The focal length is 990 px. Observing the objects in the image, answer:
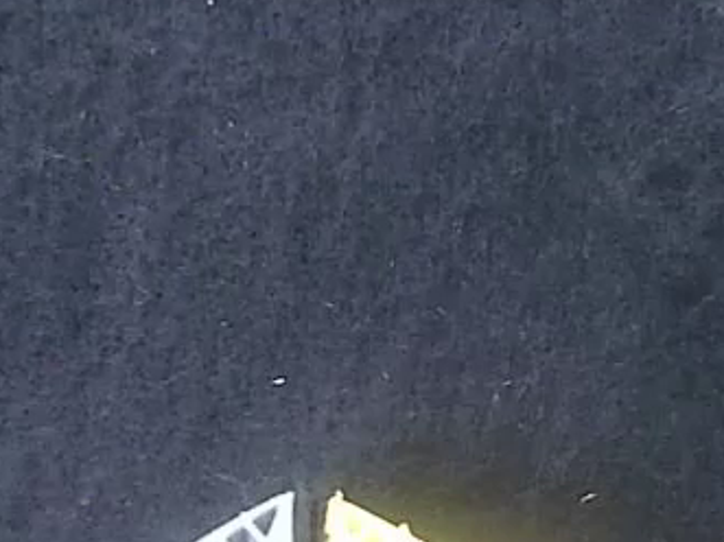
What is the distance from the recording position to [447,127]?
14.9 centimetres

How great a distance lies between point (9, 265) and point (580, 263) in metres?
0.084

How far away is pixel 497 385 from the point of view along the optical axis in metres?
0.139

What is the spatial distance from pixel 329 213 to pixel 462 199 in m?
0.020

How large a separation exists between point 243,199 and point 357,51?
1.11 inches

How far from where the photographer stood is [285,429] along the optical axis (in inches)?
5.55

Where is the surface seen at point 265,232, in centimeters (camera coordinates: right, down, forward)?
(-1.4, -0.6, 14.8)

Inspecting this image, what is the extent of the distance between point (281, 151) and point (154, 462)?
4.9cm

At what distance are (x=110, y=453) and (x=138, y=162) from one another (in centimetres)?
4.4

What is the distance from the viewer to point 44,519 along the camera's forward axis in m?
0.142

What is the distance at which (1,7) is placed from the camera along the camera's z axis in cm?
16.3

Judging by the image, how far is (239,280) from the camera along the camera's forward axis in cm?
14.7

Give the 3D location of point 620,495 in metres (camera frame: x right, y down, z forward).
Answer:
(0.035, 0.031, 0.133)

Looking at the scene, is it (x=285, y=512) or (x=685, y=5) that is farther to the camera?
(x=685, y=5)

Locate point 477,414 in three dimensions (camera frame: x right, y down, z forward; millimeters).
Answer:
(16, 20, 138)

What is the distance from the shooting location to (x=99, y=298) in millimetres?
149

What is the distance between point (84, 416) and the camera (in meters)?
0.145

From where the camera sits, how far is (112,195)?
0.153 meters

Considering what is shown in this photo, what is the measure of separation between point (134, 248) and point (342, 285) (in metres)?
0.032

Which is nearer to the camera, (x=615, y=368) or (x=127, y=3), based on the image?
(x=615, y=368)

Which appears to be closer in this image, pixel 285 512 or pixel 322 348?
pixel 285 512
